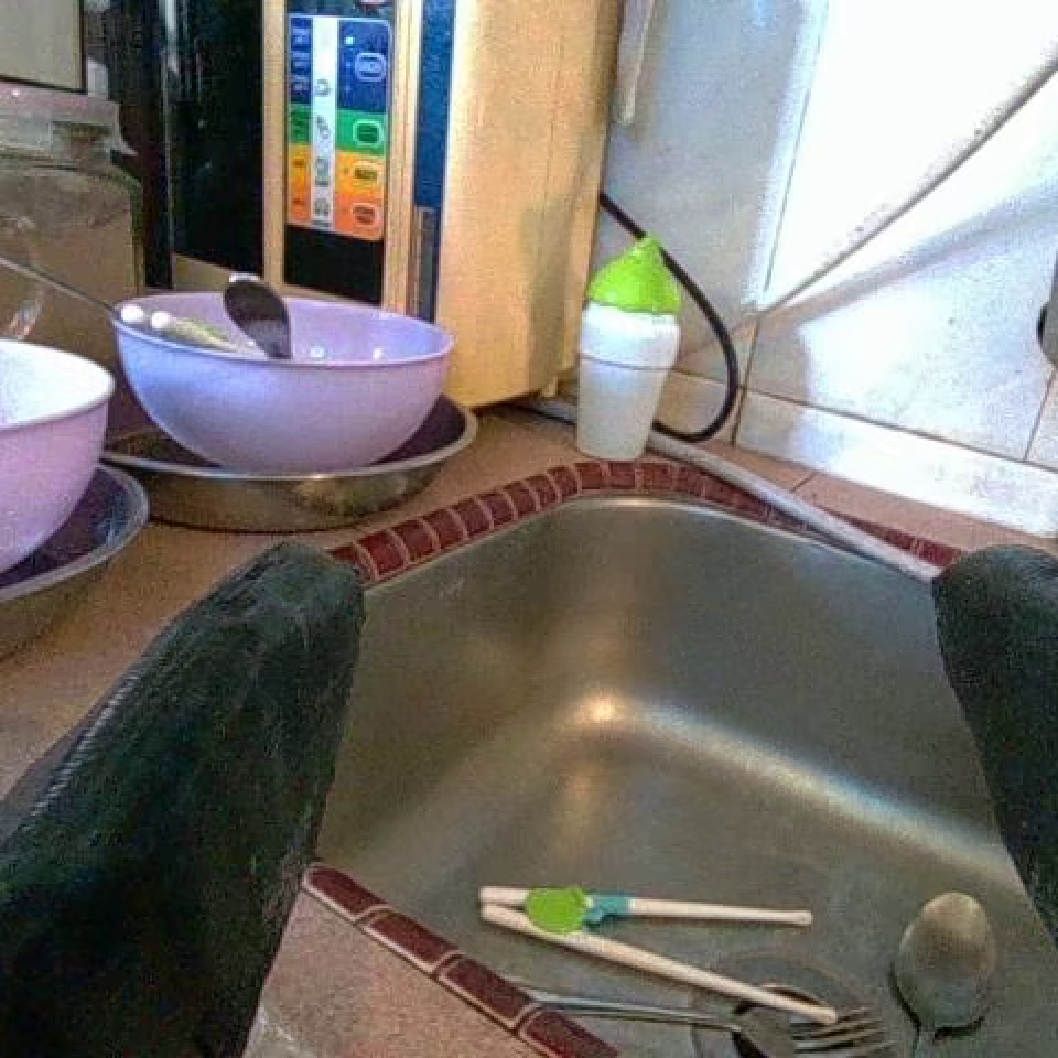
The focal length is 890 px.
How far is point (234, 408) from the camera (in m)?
0.330
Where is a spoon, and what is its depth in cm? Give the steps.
Location: (946, 962)
Edge pixels: (891, 966), (995, 966)
Size in the image = 995 - 891 = 104 px
True size ≈ 4.7 cm
Depth = focal length · true size / size in the image = 890 · 4.7 / 104 = 40.2 cm
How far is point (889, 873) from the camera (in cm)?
43.2
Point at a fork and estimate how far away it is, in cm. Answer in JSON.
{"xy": [759, 1021], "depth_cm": 35.4}
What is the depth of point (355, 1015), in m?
0.157
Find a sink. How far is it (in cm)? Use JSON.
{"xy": [649, 686], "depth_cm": 49.0}
